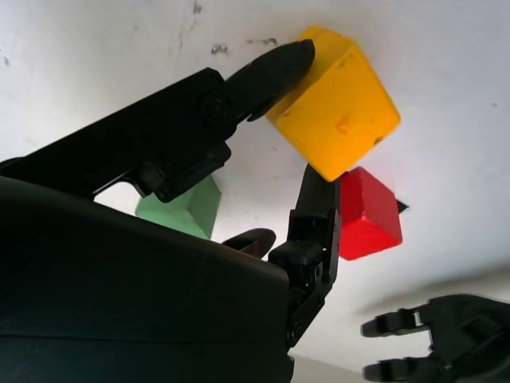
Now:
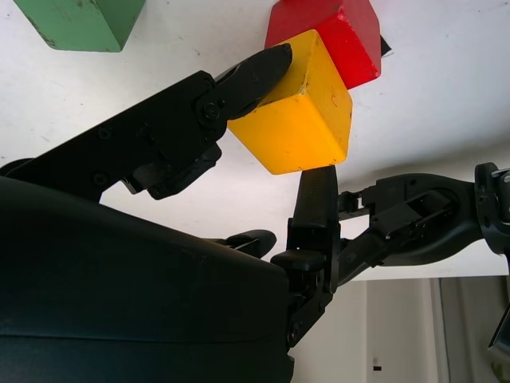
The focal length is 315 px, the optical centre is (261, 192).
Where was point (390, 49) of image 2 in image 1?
[407, 206]
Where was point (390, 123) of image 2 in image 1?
[426, 251]
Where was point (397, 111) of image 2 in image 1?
[430, 243]
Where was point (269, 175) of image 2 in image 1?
hidden
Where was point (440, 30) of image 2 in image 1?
[447, 195]
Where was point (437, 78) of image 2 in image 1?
[457, 221]
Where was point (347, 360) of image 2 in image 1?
out of view
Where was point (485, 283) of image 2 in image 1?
out of view
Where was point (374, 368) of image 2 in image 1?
out of view
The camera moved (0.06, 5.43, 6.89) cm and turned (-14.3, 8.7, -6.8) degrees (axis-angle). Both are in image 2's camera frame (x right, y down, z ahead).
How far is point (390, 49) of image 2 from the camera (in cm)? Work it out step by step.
Same point in image 1: (407, 206)
Lens distortion: small
With the camera's turn undone = (407, 206) rotated by (14.3, -8.7, 6.8) degrees = (356, 142)
Disparity in y = 142 - 49 = 93 px
Pixels from centre = 142 - 192 = -50 px
Depth = (focal length * move down - pixels from centre * move ahead) / disparity = (315 * 5.43 - (-50) * 6.89) / 93 = (1710.45 - (-344.5)) / 93 = 2054.95 / 93 = 22.1 cm
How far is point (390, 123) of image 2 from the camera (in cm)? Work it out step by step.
Same point in image 1: (426, 251)
Lens distortion: small
With the camera's turn undone = (426, 251) rotated by (14.3, -8.7, 6.8) degrees = (364, 185)
Disparity in y = 185 - 123 = 62 px
Pixels from centre = 185 - 192 = -7 px
Depth = (focal length * move down - pixels from centre * move ahead) / disparity = (315 * 5.43 - (-7) * 6.89) / 62 = (1710.45 - (-48.23)) / 62 = 1758.68 / 62 = 28.4 cm
